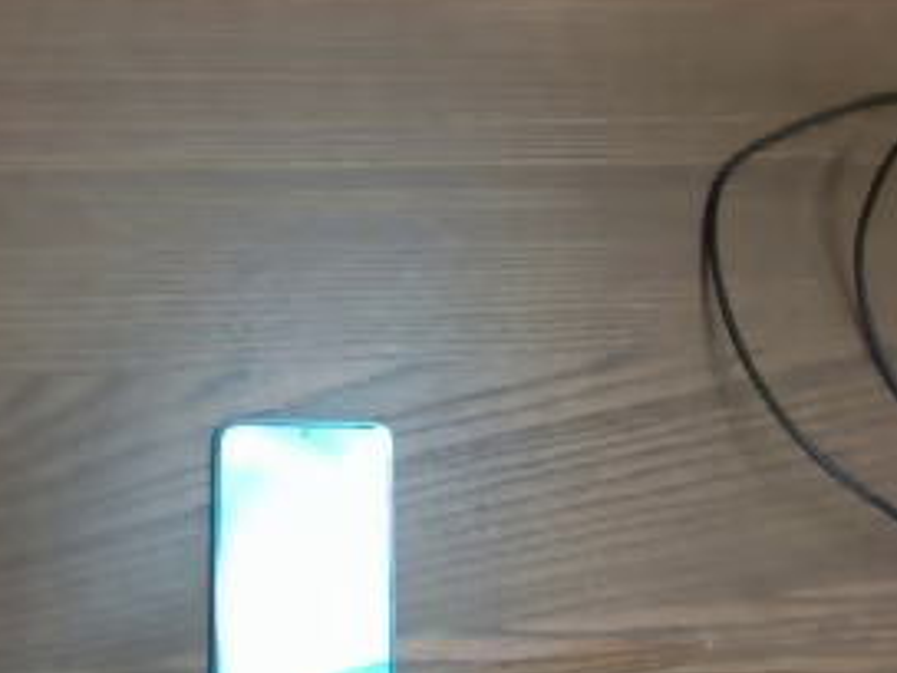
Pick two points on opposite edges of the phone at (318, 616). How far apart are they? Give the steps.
Actual size: about 7.4 cm
Opposite edges: (212, 616), (390, 616)
Size in the image = 390 - 212 = 178 px
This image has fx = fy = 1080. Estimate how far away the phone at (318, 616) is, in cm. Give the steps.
Depth = focal length * actual size / size in the image = 1080 * 7.4 / 178 = 44.9 cm
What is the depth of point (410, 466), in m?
0.48
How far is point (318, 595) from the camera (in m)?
0.45
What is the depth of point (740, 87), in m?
0.56
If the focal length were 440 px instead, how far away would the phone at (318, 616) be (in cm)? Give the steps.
Depth = focal length * actual size / size in the image = 440 * 7.4 / 178 = 18.3 cm
